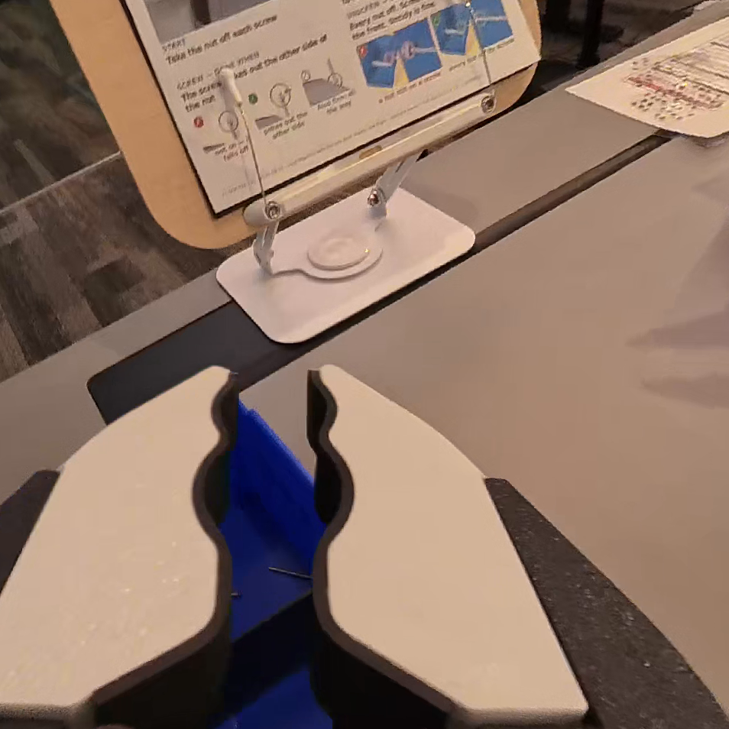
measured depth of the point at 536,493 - 417 mm.
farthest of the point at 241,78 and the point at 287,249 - The point at 287,249.
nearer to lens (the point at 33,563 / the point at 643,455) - The point at 33,563.
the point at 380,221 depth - 656 mm.
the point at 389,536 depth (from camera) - 84 mm.
